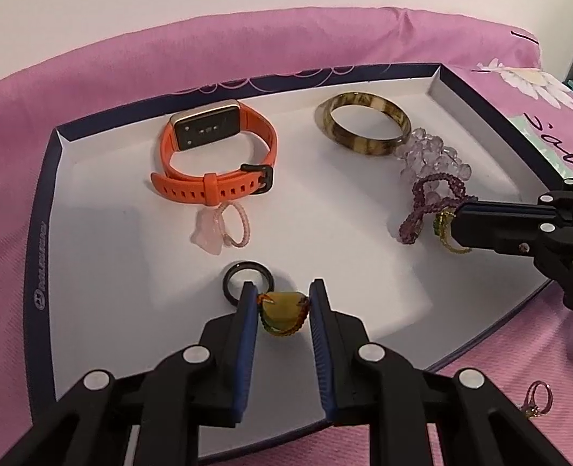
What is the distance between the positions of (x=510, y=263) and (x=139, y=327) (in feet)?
0.64

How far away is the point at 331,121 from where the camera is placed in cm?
20.3

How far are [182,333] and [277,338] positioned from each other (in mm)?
40

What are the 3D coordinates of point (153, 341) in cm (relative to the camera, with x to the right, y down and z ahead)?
(-5.6, 4.7, 12.7)

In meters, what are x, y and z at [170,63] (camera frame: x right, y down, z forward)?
(-0.095, -0.136, 0.232)

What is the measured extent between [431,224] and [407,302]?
2.02 inches

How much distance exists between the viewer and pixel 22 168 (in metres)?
0.18

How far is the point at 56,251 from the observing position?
0.441 ft

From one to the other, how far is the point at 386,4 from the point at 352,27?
65 mm

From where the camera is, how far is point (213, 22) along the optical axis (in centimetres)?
23.0

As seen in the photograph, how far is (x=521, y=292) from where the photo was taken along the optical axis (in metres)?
0.15

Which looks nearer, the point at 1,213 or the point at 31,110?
the point at 1,213

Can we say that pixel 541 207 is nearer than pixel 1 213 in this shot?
Yes

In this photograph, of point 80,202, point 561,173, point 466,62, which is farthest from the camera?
point 466,62

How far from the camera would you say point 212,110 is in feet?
0.58

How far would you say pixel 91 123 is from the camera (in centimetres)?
16.9

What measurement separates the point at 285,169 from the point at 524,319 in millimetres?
161

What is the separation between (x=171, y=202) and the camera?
16.9cm

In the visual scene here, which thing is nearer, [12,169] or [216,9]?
[12,169]

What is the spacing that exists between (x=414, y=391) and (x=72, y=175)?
20.6cm

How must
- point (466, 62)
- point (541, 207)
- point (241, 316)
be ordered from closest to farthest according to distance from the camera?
point (241, 316) < point (541, 207) < point (466, 62)

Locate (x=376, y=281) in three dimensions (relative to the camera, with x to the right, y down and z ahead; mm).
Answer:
(43, 23, 151)

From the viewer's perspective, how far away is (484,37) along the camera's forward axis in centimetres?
33.7
